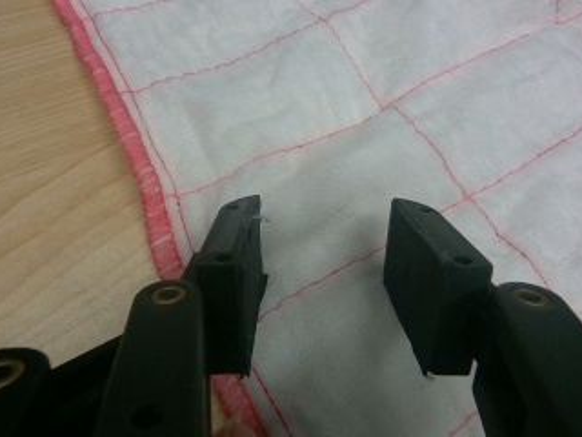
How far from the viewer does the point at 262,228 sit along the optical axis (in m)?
0.118

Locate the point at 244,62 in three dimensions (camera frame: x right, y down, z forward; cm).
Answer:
(-1.8, -5.9, 15.1)

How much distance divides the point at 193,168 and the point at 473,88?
106 millimetres

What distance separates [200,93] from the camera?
0.467 feet

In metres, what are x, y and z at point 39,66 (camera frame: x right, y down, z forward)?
(-0.095, -0.057, 0.148)

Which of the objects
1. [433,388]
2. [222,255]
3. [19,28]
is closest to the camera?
[222,255]

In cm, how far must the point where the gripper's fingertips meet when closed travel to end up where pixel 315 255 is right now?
0.4

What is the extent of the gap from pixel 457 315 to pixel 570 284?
63mm

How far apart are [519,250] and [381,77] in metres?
0.078

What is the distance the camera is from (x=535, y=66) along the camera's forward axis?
0.502ft

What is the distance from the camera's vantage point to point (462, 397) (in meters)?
0.096

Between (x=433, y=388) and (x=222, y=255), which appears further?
(x=433, y=388)

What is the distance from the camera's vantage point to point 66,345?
0.101 meters

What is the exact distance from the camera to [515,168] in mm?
130

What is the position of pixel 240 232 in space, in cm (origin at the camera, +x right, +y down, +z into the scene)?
(-1.0, 0.3, 8.3)

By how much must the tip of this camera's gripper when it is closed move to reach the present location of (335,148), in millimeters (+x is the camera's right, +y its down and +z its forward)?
(6, -31, 19)

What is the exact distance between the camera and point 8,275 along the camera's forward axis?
0.357 feet

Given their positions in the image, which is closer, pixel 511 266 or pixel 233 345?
pixel 233 345

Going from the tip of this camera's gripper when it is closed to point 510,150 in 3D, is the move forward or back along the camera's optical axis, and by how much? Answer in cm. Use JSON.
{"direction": "forward", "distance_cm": 2.0}

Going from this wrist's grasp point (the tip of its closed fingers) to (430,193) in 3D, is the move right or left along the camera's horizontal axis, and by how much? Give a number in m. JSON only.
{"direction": "right", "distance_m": 0.035}

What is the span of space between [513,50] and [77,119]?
0.551 feet

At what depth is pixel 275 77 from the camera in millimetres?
147

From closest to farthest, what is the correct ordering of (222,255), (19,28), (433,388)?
(222,255)
(433,388)
(19,28)

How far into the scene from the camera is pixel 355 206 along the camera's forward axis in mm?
122

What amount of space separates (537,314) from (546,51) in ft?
0.457

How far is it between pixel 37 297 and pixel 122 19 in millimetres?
117

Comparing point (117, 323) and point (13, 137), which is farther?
point (13, 137)
